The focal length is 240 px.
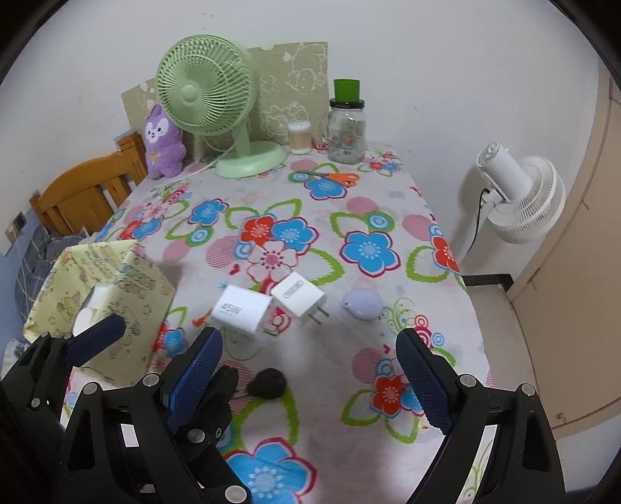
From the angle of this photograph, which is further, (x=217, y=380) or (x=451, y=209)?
(x=451, y=209)

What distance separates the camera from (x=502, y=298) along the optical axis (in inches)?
39.69

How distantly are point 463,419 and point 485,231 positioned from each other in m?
1.034

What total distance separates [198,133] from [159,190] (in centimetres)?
19.4

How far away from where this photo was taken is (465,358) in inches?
8.03

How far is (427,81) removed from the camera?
0.412m

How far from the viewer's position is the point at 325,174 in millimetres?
451

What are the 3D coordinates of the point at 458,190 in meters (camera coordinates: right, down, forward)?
(0.497, -0.252, 0.652)

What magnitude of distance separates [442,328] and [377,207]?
0.721 ft

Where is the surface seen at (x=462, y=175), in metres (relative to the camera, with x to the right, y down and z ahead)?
(0.490, -0.289, 0.609)

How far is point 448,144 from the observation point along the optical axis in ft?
1.776

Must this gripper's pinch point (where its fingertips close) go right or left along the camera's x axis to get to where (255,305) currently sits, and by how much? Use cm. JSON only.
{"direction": "left", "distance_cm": 5.5}

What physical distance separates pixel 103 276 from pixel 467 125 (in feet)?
2.929

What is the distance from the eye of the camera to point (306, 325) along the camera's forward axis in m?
0.248

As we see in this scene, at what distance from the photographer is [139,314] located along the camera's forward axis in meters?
0.210

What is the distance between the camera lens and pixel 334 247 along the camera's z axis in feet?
1.049

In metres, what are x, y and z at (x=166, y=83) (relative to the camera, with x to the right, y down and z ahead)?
(-0.259, -0.333, 0.282)

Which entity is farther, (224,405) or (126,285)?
(126,285)

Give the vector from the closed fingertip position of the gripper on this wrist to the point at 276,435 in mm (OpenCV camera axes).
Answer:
(-30, 116, 46)

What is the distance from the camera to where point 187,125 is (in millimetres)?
360

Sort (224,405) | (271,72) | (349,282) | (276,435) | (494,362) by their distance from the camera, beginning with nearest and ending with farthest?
(224,405)
(276,435)
(349,282)
(271,72)
(494,362)

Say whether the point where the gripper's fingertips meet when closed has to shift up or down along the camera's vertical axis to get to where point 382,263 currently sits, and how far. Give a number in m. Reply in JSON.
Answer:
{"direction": "up", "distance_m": 0.040}

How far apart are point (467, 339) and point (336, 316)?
0.156 m

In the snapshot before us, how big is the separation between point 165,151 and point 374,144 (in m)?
0.544

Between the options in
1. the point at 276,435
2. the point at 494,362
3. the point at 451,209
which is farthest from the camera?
the point at 494,362

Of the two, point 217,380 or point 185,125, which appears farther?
point 185,125

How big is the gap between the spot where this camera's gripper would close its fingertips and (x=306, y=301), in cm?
11.1
